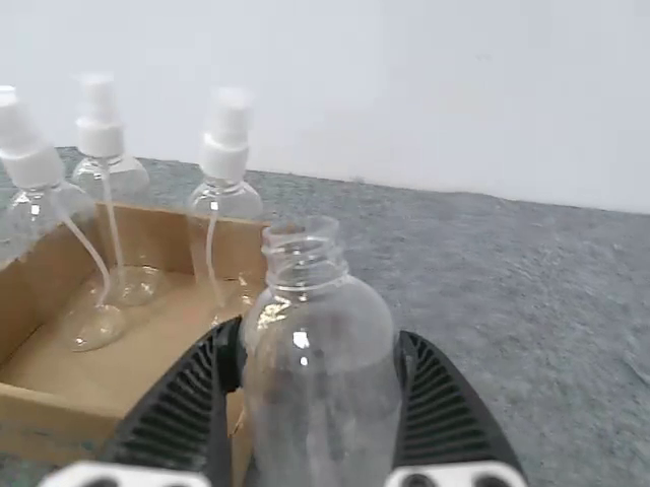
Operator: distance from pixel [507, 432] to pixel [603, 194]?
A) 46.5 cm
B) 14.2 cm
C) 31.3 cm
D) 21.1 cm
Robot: C
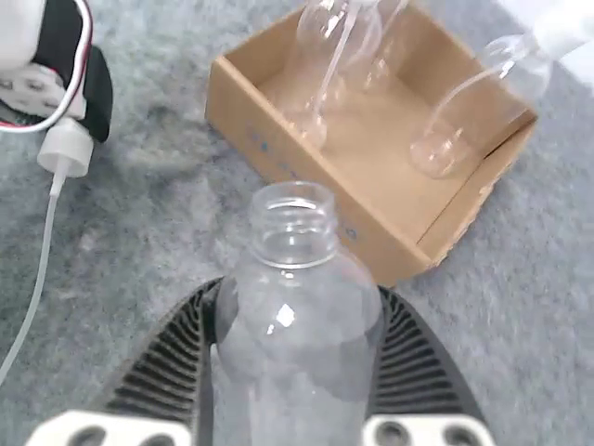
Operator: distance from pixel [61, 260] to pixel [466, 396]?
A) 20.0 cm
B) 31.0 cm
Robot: A
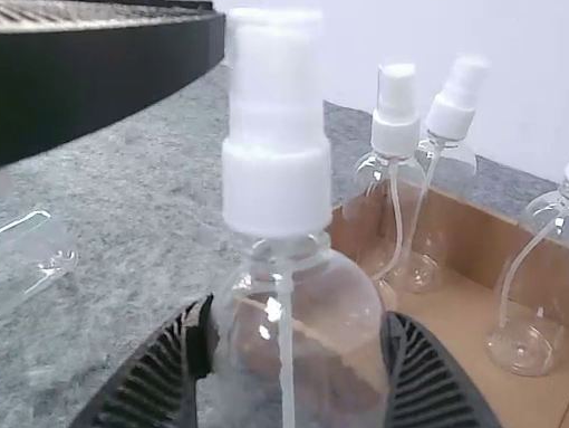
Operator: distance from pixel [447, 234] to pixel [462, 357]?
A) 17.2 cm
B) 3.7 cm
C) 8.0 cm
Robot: C
